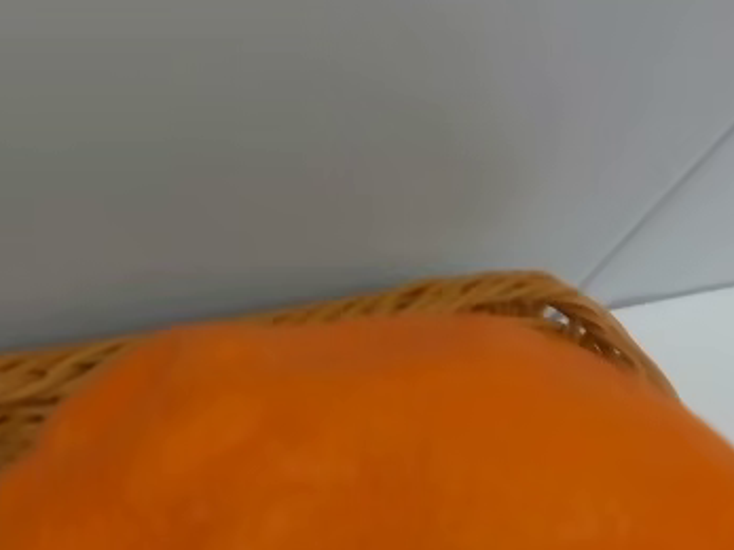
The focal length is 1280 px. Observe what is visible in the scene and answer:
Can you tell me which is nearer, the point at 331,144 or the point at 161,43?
the point at 161,43

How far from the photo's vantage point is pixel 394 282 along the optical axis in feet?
1.293

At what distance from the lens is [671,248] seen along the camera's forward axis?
468mm

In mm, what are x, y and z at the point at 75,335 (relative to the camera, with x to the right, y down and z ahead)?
(-78, 16, 339)

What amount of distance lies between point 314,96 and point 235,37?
0.112ft

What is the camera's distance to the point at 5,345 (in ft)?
1.074

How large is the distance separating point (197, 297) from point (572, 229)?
0.133 metres

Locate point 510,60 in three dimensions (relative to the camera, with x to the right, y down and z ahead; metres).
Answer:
(0.035, -0.052, 0.317)

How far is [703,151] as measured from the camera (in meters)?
0.409

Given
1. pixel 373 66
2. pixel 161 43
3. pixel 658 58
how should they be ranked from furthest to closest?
pixel 658 58, pixel 373 66, pixel 161 43

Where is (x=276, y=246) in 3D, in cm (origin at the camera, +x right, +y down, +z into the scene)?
(-2.4, -0.8, 34.4)

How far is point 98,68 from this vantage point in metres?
0.256

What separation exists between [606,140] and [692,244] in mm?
113

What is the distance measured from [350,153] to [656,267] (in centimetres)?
19.2

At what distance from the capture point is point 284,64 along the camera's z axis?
0.280 m

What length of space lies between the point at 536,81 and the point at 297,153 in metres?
0.066

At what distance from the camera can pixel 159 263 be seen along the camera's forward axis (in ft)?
1.072

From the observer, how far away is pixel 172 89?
0.271 meters

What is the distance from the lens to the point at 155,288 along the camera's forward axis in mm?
337

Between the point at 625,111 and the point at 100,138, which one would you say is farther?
the point at 625,111

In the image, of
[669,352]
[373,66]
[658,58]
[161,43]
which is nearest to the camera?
[161,43]
